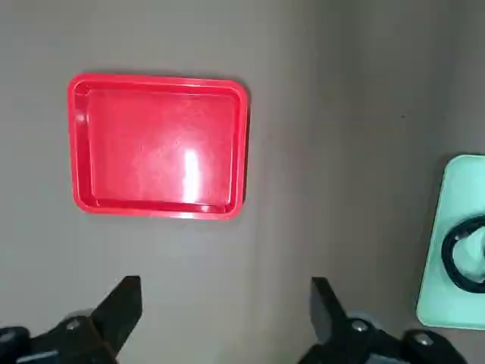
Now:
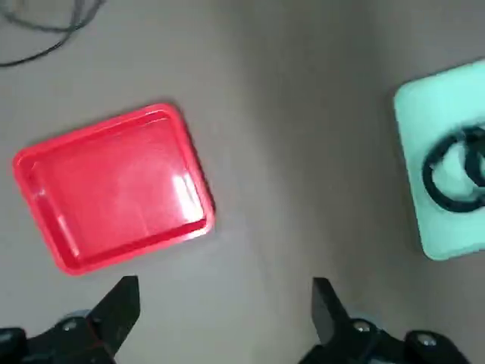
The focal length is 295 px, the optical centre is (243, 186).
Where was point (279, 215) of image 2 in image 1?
[299, 229]
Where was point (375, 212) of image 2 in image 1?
[387, 260]
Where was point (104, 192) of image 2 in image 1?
[144, 144]
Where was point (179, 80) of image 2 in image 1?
[259, 66]
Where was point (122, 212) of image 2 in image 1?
[154, 169]
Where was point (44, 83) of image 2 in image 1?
[130, 18]
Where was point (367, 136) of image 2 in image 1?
[409, 188]
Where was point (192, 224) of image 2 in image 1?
[216, 206]
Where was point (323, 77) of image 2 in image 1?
[392, 118]
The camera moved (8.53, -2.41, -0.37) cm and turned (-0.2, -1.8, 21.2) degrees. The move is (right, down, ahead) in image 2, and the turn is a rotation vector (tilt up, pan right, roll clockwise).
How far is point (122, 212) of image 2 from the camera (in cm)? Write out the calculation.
In image 1: (154, 169)
Lens distortion: small
Corrected for the turn = (154, 169) rotated by (0.2, 1.8, -21.2) degrees = (164, 200)
Shift in x = 164 - 122 = 42 px
Pixels from centre = 164 - 243 = -79 px
Depth = (focal length * move right - pixels from centre * move ahead) / shift = (295 * 8.53 - (-79) * (-0.37)) / 42 = (2516.35 - 29.23) / 42 = 2487.12 / 42 = 59.2 cm
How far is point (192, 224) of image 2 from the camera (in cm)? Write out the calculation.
In image 1: (216, 206)
Lens distortion: small
Corrected for the turn = (216, 206) rotated by (0.2, 1.8, -21.2) degrees = (234, 212)
Shift in x = 234 - 192 = 42 px
Pixels from centre = 234 - 243 = -9 px
Depth = (focal length * move right - pixels from centre * move ahead) / shift = (295 * 8.53 - (-9) * (-0.37)) / 42 = (2516.35 - 3.33) / 42 = 2513.02 / 42 = 59.8 cm
